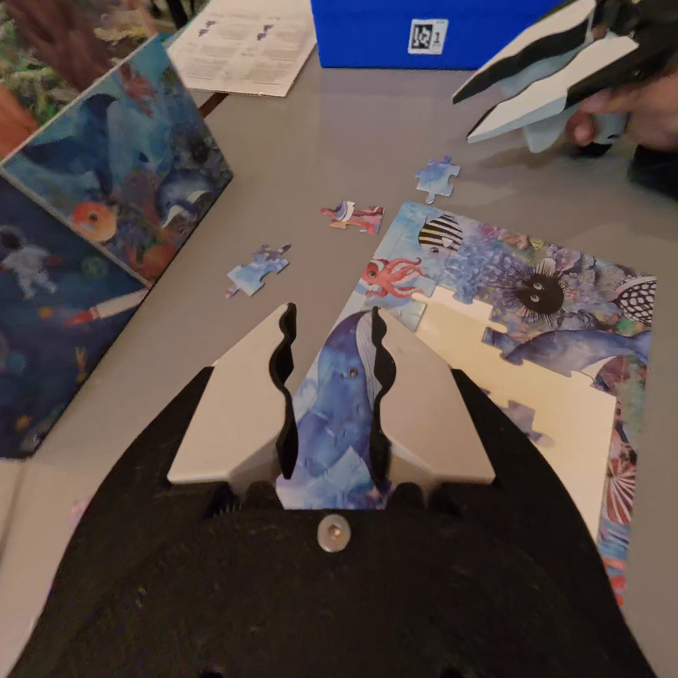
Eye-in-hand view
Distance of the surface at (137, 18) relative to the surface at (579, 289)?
38.1 centimetres

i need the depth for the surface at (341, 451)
19.1 centimetres

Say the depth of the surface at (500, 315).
22.4 centimetres

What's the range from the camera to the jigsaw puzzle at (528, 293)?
23.0 centimetres

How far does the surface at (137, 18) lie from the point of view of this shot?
19.7 centimetres

